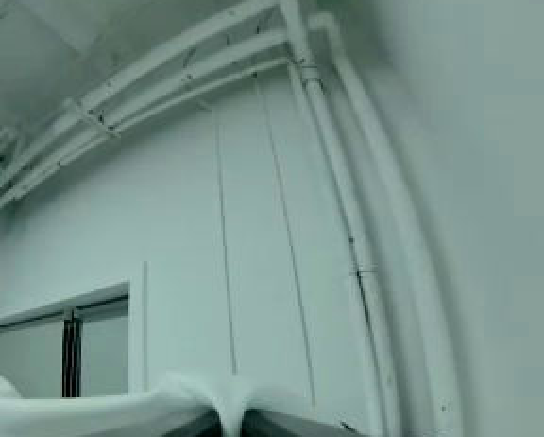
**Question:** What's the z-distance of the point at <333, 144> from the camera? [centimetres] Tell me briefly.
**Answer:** The z-distance from the camera to the point at <333, 144> is 121 cm.

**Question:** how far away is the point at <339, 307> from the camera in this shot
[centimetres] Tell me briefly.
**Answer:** The point at <339, 307> has a depth from the camera of 98 cm.

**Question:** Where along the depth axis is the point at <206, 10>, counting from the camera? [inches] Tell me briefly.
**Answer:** Relative to the camera, the point at <206, 10> sits at a depth of 72 in.

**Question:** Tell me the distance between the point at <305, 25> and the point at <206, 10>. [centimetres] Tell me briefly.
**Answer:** The real-world distance between the point at <305, 25> and the point at <206, 10> is approximately 97 cm.

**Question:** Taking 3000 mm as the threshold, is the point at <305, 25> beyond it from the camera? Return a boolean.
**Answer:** false

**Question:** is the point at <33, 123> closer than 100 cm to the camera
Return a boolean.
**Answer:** false

